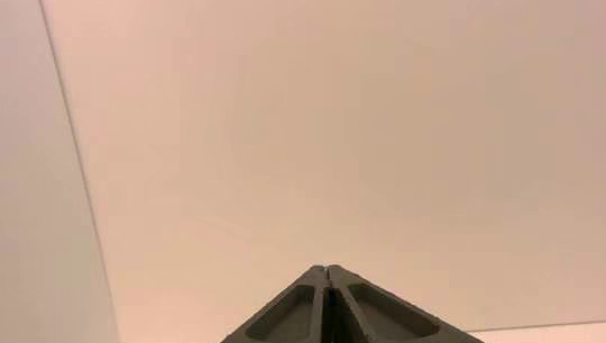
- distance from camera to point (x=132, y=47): 569 mm
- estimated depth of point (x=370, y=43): 573 mm
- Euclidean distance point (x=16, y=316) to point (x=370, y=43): 477 mm
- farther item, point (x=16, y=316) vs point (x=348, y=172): point (x=348, y=172)
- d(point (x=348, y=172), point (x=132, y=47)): 297 mm
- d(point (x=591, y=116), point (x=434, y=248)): 252 mm
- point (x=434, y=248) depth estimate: 653 mm
